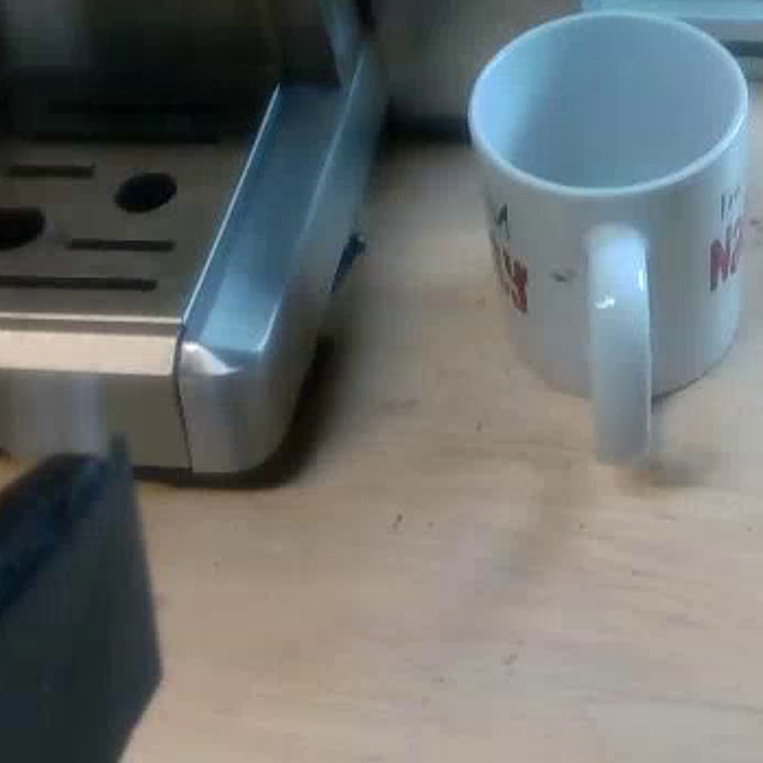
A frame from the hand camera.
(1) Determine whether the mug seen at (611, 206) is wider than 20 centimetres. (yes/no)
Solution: no
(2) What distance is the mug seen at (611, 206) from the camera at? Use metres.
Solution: 0.363 metres
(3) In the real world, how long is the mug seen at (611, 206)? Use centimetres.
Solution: 13.8 centimetres
